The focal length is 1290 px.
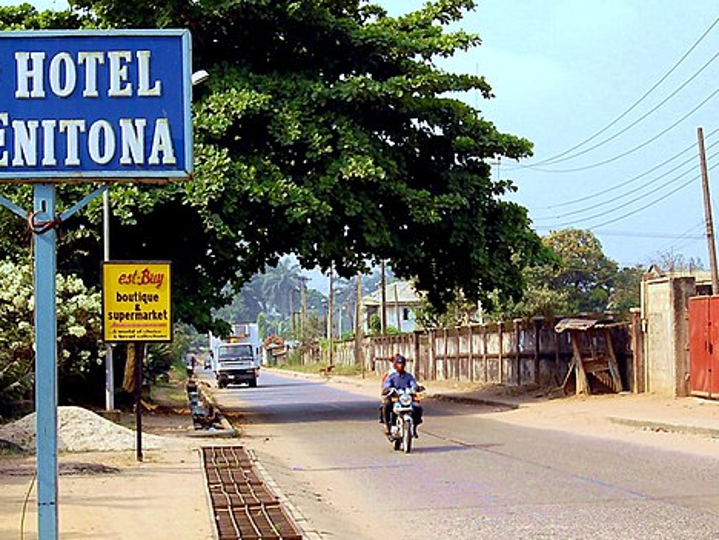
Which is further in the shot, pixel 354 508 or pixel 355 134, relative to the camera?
pixel 355 134

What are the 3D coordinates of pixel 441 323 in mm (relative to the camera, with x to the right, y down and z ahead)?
(4828, 3157, 75505)

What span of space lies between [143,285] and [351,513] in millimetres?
7601

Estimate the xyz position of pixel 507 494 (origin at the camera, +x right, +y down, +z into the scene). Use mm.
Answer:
(1731, 2619, 14919)

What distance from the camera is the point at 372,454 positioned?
21676 mm

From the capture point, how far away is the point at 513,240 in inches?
1338

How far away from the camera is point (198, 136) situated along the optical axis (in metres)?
30.4

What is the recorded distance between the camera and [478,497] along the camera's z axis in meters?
14.7

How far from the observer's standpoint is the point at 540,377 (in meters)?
41.2

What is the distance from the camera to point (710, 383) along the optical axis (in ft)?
106

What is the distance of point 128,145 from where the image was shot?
986 centimetres

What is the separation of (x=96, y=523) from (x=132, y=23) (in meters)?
21.3

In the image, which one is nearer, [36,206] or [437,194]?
[36,206]

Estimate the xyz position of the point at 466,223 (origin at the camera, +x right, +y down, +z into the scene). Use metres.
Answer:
(2.76, -1.19, 33.29)

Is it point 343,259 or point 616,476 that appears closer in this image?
point 616,476

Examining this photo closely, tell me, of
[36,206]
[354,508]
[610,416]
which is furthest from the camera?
[610,416]

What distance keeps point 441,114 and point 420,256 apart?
12.3ft

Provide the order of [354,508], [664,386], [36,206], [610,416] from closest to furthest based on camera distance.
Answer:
[36,206], [354,508], [610,416], [664,386]

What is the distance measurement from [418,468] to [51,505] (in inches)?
387

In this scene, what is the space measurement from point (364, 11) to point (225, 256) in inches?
310

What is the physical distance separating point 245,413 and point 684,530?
2599 cm

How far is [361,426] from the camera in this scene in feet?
95.4

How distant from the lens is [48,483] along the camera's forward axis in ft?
31.6
